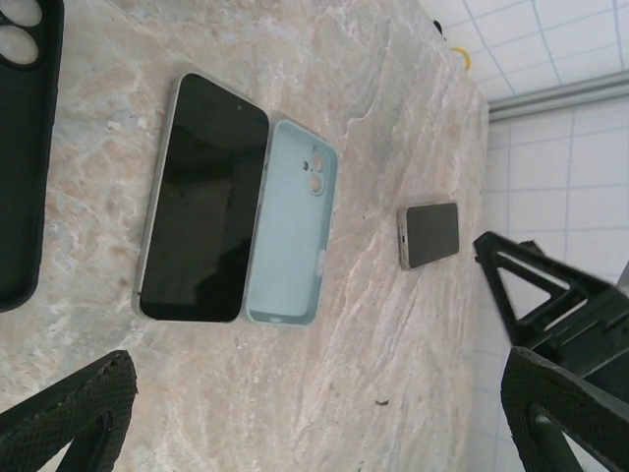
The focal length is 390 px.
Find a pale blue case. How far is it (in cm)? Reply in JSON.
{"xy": [293, 223], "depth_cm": 30.4}
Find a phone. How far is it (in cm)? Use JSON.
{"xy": [195, 251], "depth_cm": 23.1}
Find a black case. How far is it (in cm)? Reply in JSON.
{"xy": [27, 86], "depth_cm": 17.1}
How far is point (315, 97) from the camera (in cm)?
32.6
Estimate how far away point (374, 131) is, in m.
0.394
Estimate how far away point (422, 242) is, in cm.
44.9
